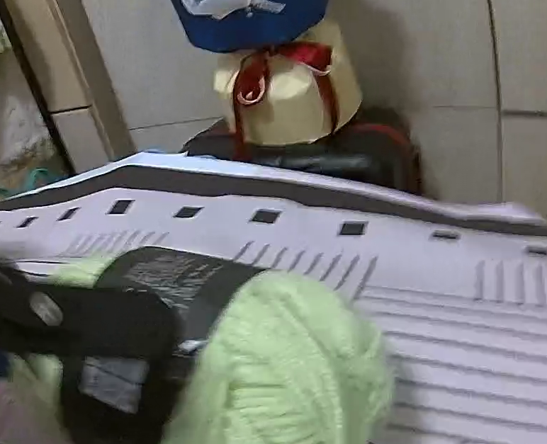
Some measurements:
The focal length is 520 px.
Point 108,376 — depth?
12.6cm
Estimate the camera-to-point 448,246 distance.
26.9cm
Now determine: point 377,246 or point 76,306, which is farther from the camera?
Point 377,246
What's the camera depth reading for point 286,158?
71.6cm
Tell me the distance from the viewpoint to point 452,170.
87.9cm
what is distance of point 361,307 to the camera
22.8cm
